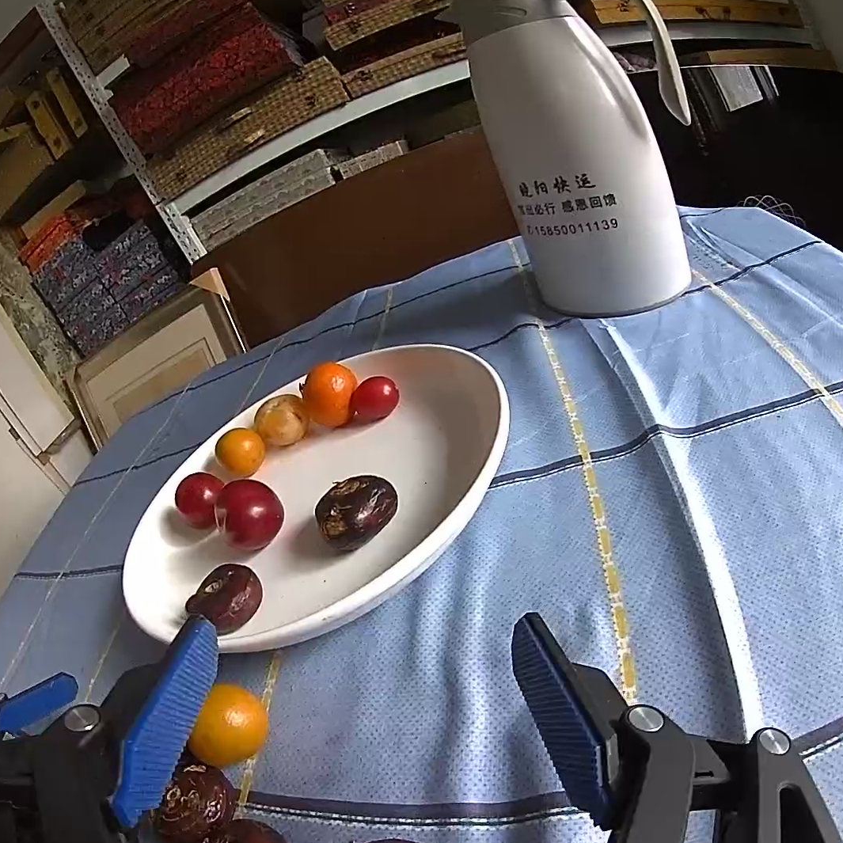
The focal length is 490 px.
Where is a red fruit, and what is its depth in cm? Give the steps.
Position in the image: (246, 510)
Endpoints: (222, 489), (272, 538)
Span in pixels = sqrt((272 - 222)^2 + (538 - 489)^2) = 70 px
Real span ≈ 4.0 cm
Depth = focal length * real span / span in pixels = 490 * 4.0 / 70 = 28.0 cm
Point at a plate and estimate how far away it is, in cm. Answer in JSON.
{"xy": [440, 446], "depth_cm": 28.3}
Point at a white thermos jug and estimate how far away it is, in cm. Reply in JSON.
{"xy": [576, 157], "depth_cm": 25.0}
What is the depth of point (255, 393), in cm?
52.0
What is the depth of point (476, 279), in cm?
48.3
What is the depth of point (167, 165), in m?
0.952
